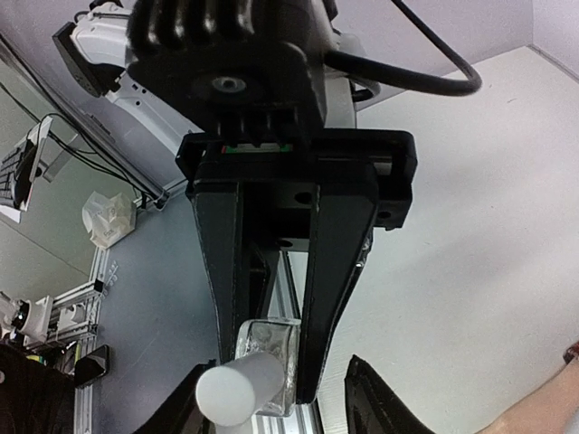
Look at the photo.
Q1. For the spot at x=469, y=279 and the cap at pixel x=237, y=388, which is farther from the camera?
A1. The spot at x=469, y=279.

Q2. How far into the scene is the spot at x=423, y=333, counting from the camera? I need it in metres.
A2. 0.352 m.

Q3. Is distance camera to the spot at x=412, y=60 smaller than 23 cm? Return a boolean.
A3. False

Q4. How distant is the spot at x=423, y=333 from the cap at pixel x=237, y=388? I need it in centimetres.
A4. 36.0 cm.

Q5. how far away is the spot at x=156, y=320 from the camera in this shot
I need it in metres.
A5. 0.561 m.

